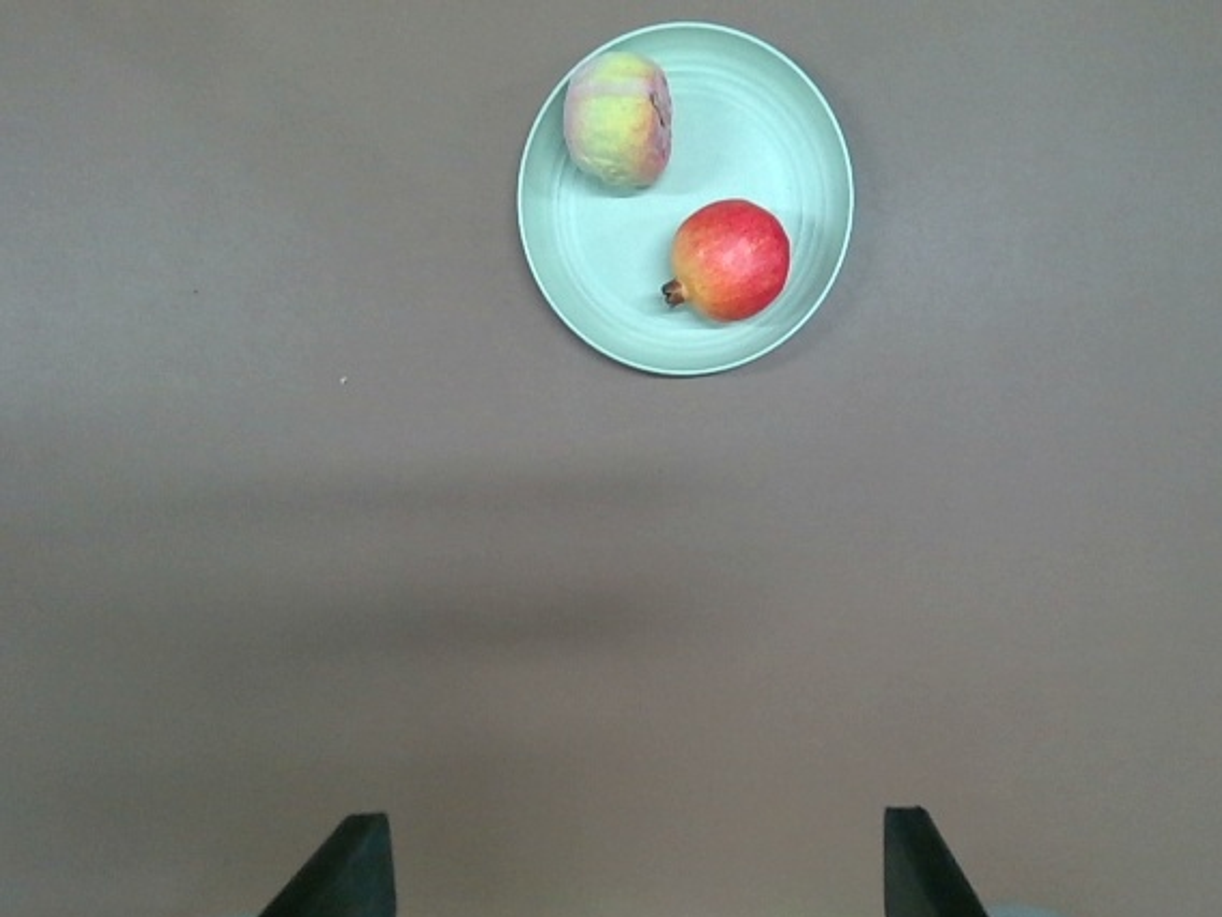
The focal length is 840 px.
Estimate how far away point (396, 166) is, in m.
0.576
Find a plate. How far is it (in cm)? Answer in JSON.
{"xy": [758, 134], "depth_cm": 56.3}
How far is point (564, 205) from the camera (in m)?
0.572
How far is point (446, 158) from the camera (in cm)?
57.4
